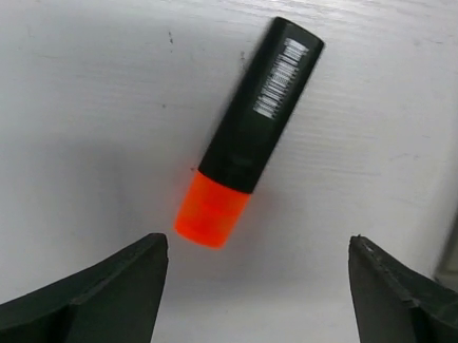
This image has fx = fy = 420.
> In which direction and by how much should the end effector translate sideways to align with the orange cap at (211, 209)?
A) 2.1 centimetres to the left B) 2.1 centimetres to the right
A
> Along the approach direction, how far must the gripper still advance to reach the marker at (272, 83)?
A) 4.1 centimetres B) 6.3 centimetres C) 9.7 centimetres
B
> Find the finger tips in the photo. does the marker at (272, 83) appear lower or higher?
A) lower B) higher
B
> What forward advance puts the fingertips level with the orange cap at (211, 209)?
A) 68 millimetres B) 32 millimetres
B
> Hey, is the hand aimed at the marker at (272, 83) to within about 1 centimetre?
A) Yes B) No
B
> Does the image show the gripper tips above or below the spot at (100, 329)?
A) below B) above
B
